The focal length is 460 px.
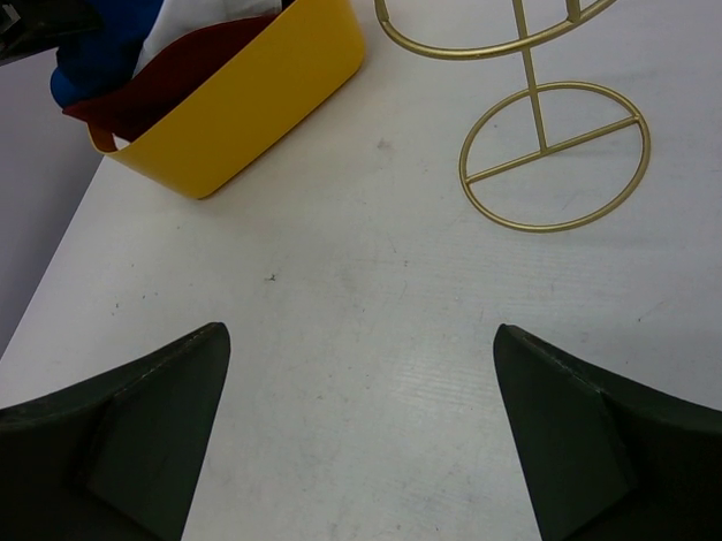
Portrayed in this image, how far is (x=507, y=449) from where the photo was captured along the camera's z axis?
29.5 centimetres

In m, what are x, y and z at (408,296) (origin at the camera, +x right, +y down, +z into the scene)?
(0.039, 0.021, 0.372)

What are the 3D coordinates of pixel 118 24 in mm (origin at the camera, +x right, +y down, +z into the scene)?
(-202, -205, 373)

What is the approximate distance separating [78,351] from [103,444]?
1.757 feet

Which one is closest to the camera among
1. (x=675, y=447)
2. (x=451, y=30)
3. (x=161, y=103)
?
(x=675, y=447)

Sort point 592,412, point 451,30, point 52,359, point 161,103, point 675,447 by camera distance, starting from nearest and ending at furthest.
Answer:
point 675,447 < point 592,412 < point 161,103 < point 451,30 < point 52,359

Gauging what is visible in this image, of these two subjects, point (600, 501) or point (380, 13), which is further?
point (380, 13)

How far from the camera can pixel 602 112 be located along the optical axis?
1.189 feet

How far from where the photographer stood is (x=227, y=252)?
0.485 m

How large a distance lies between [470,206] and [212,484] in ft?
1.047

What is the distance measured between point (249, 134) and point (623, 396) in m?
0.463

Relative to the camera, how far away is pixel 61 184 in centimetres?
67.9

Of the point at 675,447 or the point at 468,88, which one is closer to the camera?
the point at 675,447

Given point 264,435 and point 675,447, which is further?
point 264,435

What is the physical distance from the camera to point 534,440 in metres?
0.112

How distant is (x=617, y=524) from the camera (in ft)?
0.249

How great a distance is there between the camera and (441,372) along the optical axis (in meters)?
0.335

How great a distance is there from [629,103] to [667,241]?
12.2cm

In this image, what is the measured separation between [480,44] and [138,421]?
46.8cm

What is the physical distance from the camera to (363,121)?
18.69 inches

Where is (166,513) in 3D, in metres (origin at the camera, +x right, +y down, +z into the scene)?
(-0.045, 0.056, 0.104)

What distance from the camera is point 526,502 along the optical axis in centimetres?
27.9

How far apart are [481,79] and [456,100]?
30mm
